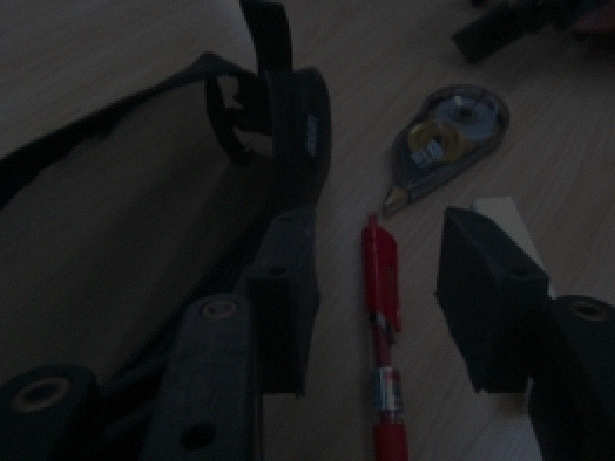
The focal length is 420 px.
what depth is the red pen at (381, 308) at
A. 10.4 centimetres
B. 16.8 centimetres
B. 16.8 centimetres
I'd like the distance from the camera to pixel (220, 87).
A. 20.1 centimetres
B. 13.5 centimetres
A. 20.1 centimetres
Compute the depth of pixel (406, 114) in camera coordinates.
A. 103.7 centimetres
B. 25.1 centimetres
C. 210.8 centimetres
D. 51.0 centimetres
B. 25.1 centimetres
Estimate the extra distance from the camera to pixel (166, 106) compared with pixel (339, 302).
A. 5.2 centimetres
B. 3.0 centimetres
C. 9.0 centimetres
C. 9.0 centimetres
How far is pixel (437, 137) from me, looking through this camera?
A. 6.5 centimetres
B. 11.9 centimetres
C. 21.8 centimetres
C. 21.8 centimetres
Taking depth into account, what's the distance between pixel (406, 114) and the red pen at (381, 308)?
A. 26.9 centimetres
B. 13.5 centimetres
B. 13.5 centimetres
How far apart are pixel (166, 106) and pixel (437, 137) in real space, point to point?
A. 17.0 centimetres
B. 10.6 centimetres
A. 17.0 centimetres
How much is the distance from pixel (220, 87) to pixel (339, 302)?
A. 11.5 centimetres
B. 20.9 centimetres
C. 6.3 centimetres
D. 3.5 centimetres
A. 11.5 centimetres
